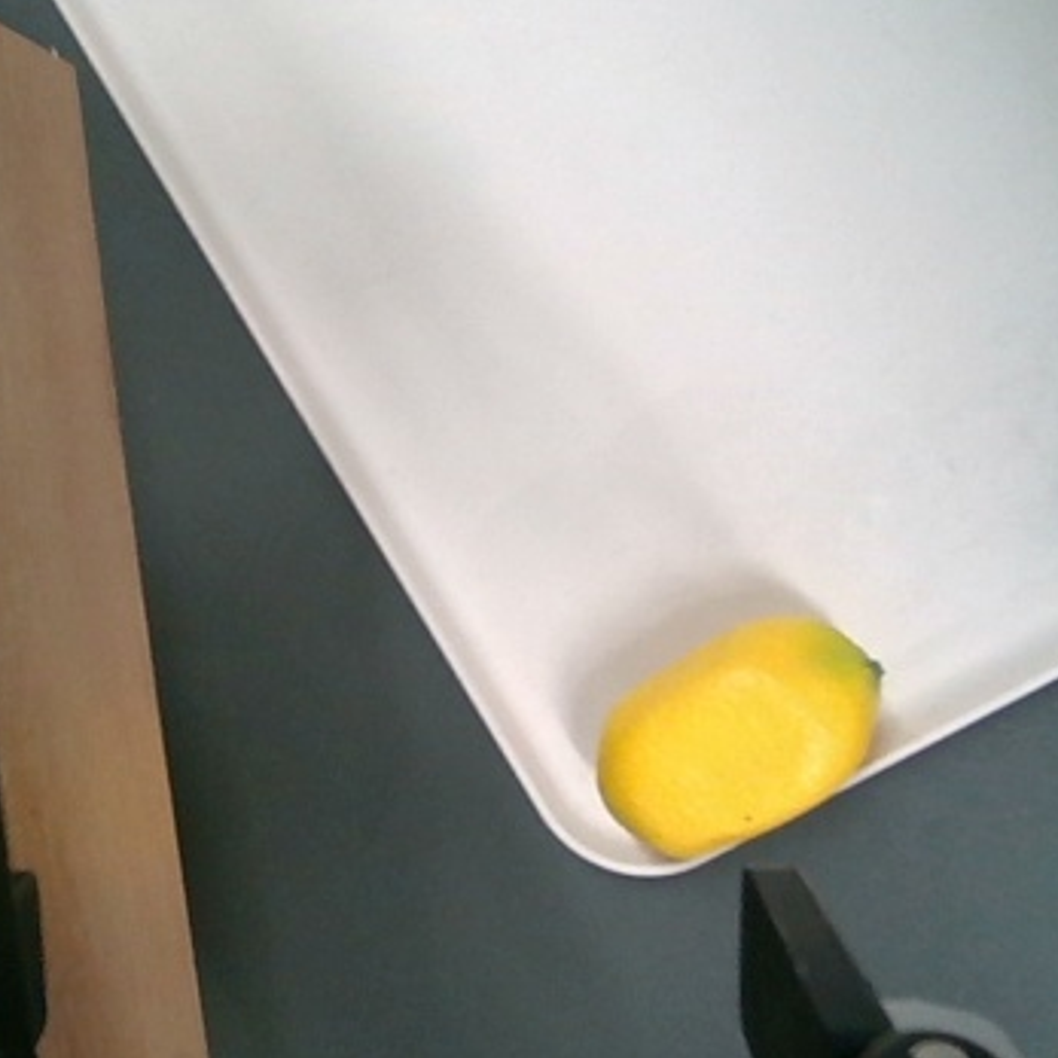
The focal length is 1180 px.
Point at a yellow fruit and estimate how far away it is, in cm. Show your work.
Position in the image: (751, 730)
Edge pixels: (612, 807), (873, 662)
Span in the image = sqrt((873 - 612)^2 + (807 - 662)^2) = 299 px
Real span ≈ 8.0 cm
Distance = focal length * real span / span in the image = 1180 * 8.0 / 299 = 31.6 cm
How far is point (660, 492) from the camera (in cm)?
35.2
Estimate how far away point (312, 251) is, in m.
0.375
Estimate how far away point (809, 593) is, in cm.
34.3
